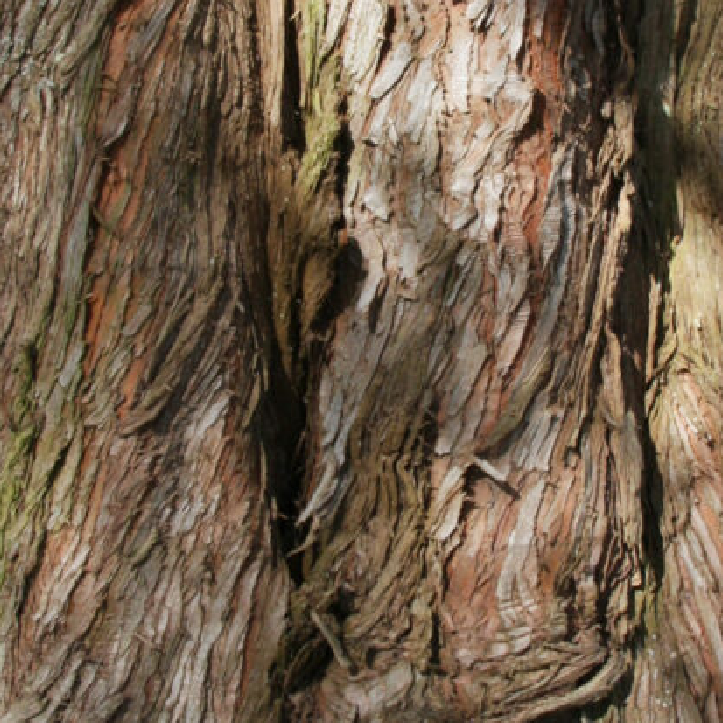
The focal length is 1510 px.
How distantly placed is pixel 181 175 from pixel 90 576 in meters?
0.68

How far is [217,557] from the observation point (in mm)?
2574

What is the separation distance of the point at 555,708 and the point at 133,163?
3.77ft

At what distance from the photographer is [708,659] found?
8.58 feet

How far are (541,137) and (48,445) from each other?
969 millimetres

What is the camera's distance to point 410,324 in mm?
2532

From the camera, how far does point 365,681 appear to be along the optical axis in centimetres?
261

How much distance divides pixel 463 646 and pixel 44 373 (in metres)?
0.85

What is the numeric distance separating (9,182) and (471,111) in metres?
0.77

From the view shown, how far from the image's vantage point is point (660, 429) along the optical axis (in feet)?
9.07

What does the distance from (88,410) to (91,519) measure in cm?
18

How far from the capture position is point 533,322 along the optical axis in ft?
8.22

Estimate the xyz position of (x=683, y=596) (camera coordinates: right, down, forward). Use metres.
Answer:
(0.57, 0.42, 2.65)

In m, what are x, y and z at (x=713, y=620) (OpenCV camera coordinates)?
(0.62, 0.46, 2.64)

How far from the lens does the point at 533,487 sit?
2537 mm

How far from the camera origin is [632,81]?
2.70 m

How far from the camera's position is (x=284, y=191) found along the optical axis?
2659mm

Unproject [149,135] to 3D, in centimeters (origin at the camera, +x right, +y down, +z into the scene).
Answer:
(-35, -37, 249)
